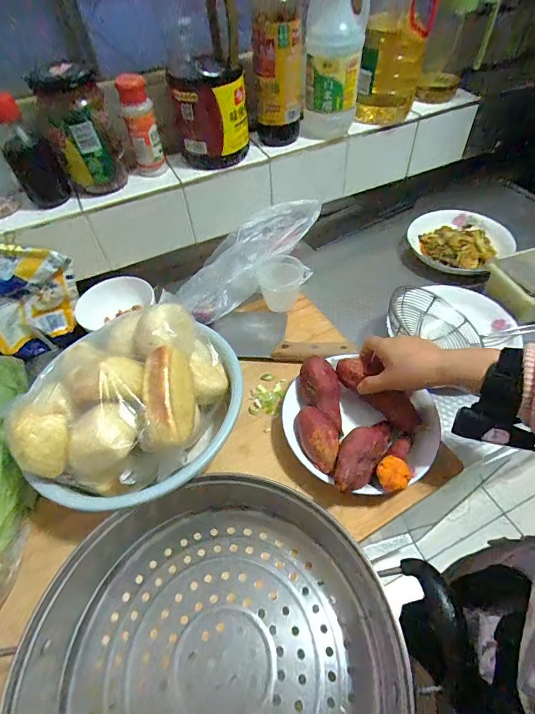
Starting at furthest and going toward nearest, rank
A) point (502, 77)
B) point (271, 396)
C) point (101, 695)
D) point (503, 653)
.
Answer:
point (502, 77)
point (271, 396)
point (101, 695)
point (503, 653)

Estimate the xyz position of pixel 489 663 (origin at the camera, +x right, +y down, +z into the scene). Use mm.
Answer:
(161, 221, 273)

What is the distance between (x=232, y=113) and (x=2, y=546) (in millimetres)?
622

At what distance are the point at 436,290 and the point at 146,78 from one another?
0.534 metres

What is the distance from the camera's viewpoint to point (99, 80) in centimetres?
49.9

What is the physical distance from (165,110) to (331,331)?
413mm

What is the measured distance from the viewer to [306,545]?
421 millimetres

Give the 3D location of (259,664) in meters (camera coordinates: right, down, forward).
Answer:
(-0.007, 0.296, 0.364)

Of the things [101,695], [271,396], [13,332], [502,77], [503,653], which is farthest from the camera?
[502,77]

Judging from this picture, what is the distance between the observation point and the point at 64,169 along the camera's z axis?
21.39 inches

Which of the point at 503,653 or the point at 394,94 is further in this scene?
the point at 394,94

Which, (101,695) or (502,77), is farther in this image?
(502,77)

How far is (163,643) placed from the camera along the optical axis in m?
0.378

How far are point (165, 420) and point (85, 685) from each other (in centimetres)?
25.8

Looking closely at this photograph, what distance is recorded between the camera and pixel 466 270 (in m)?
0.688

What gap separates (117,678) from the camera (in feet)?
1.183

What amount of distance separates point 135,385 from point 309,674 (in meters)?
0.325

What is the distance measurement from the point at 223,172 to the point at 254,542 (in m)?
0.540

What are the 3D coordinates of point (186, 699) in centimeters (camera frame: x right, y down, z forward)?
(-7.6, 31.9, 35.2)

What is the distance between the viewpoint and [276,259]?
63.0cm

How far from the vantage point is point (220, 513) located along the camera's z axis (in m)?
0.448

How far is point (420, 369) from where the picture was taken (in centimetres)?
41.8
